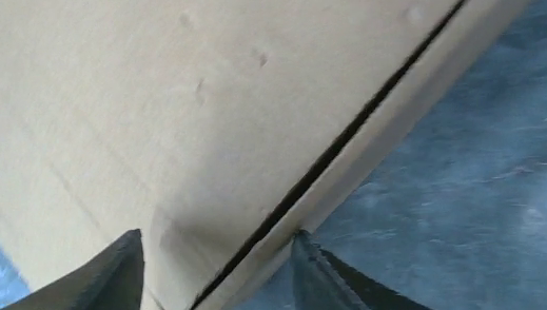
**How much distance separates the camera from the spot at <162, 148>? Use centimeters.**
Roughly 15.3 cm

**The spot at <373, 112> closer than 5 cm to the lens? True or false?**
False

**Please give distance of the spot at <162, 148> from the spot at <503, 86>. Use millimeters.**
Roughly 120 mm

